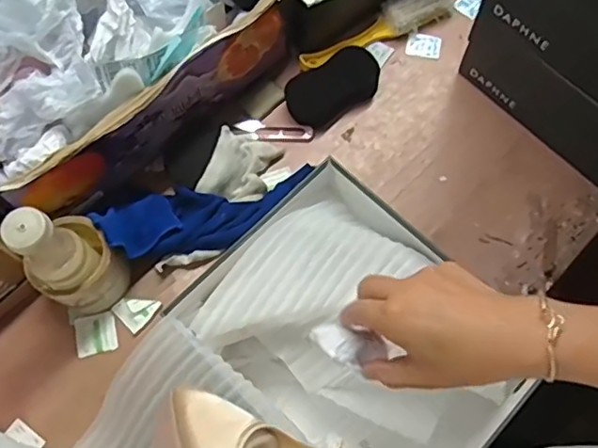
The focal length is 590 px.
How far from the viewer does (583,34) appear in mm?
566

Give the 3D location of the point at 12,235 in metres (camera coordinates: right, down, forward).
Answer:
(-0.246, 0.010, 0.510)

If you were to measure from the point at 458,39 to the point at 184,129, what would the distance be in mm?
380

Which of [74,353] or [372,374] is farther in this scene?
[74,353]

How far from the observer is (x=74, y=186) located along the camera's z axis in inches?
25.84

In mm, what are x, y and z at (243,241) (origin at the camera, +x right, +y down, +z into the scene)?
(-55, 18, 597)

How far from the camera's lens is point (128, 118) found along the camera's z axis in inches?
23.85

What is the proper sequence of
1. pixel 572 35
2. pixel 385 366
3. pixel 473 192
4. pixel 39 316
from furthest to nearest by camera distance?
pixel 473 192, pixel 39 316, pixel 572 35, pixel 385 366

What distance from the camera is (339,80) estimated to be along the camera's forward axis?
2.480 feet

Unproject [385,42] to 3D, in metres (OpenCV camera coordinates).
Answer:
(0.116, -0.241, 0.789)

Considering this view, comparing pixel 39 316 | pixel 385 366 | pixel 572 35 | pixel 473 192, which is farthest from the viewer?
pixel 473 192

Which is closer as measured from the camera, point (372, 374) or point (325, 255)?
point (372, 374)

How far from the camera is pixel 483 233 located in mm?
701

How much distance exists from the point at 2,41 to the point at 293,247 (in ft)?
1.183

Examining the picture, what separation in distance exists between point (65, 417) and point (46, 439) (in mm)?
28

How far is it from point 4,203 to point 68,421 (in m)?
0.239

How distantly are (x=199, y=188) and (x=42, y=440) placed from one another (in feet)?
1.040

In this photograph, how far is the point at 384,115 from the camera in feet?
2.503

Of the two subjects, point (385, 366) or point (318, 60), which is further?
point (318, 60)

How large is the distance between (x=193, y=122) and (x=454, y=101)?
33.6 centimetres

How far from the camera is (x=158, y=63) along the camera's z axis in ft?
2.018

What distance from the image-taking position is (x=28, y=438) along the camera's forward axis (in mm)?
625

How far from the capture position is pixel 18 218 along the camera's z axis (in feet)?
1.682
